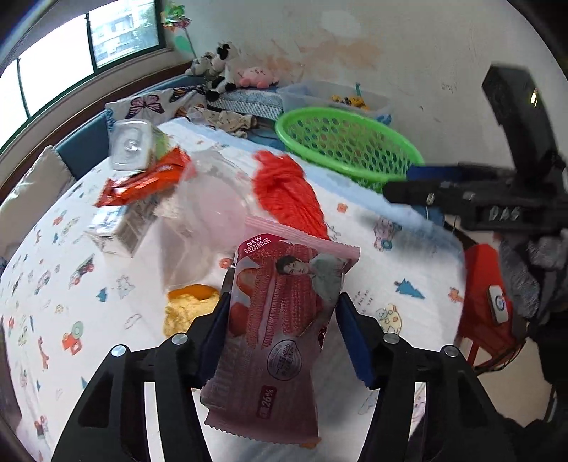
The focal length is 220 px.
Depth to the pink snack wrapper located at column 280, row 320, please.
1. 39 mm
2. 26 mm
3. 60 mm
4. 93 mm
4
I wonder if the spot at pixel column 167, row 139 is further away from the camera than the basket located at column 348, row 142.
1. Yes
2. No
2
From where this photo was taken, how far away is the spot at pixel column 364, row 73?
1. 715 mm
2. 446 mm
1
